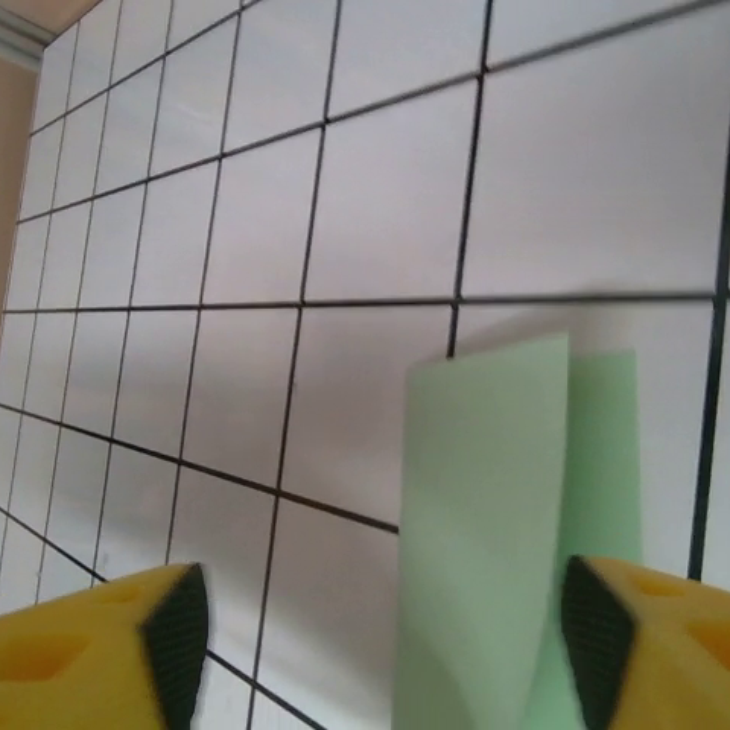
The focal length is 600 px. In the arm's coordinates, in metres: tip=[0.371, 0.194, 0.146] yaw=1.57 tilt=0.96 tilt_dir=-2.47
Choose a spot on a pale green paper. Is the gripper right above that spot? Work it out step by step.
Pale green paper: pixel (485, 414)
Going straight down, the gripper lands at: (661, 547)
Error right in the picture ≈ -0.061 m
Error up in the picture ≈ 0.049 m
Picture right, in the arm's axes = (cos(yaw), sin(yaw)) = (cos(1.57), sin(1.57)) = (0.001, 1.000)
Picture up, in the arm's axes = (-sin(yaw), cos(yaw)) = (-1.000, 0.001)
Move = error right * picture right + error up * picture up = -0.061 * (0.001, 1.000) + 0.049 * (-1.000, 0.001) = (-0.049, -0.061) m
Target = tip + move = (0.371, 0.194) + (-0.049, -0.061) = (0.322, 0.133) m
Distance to move = sqrt((-0.049)^2 + (-0.061)^2) = 0.078 m
Lined up (within 0.02 m)? 0.078 >= 0.02, so no
